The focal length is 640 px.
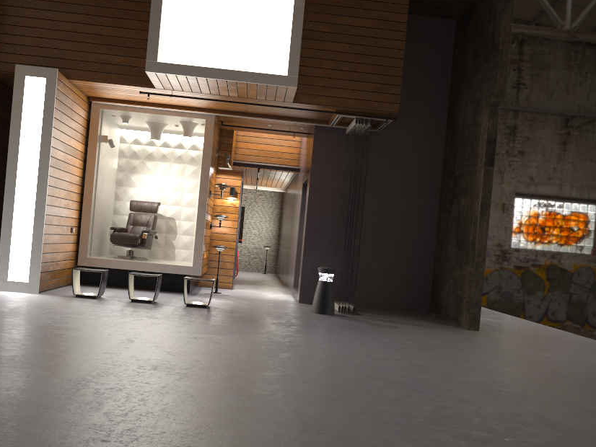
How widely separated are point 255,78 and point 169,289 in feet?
13.4

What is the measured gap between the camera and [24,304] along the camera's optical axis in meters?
7.43

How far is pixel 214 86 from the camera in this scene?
8.88 m

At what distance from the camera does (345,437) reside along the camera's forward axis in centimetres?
335

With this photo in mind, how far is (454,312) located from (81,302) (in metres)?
5.38

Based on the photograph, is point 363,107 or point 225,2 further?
point 225,2

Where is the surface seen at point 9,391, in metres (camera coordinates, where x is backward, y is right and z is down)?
(-3.62, -1.66, 0.97)

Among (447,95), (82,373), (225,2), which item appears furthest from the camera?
(447,95)

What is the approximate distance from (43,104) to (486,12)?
6.49 meters

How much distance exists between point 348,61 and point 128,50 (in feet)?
10.5

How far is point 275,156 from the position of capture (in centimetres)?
1385

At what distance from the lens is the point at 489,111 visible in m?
9.09

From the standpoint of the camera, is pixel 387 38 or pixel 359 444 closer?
pixel 359 444

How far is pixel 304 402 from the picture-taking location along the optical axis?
4002mm

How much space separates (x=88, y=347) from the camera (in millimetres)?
5184

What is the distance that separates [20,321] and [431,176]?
719 centimetres

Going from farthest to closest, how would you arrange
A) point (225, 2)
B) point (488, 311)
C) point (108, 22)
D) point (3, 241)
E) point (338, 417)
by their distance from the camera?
1. point (488, 311)
2. point (225, 2)
3. point (108, 22)
4. point (3, 241)
5. point (338, 417)

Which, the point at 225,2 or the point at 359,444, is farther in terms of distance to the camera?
the point at 225,2

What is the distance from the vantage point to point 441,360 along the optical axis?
6.16 metres

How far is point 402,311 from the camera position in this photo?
35.8 feet

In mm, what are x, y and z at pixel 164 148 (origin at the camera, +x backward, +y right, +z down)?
(-12240, -2556, -1437)

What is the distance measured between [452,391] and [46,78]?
6.88m

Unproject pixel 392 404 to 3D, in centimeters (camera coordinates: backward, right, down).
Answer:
(-418, 62, 119)
